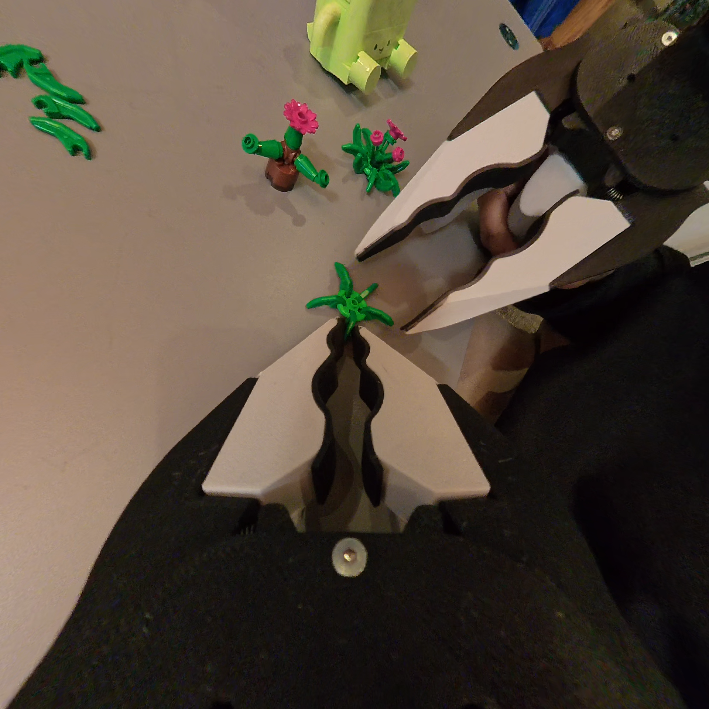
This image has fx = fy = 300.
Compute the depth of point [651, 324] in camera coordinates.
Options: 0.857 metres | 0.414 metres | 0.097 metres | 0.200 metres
0.200 metres

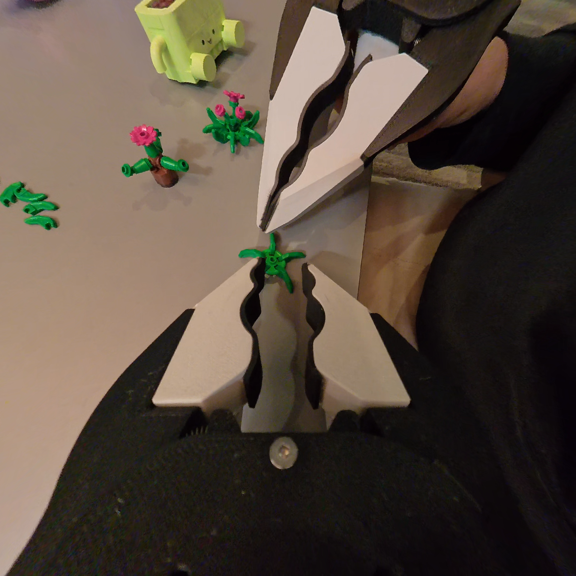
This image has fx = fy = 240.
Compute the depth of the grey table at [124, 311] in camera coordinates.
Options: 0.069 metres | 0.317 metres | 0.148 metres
0.148 metres

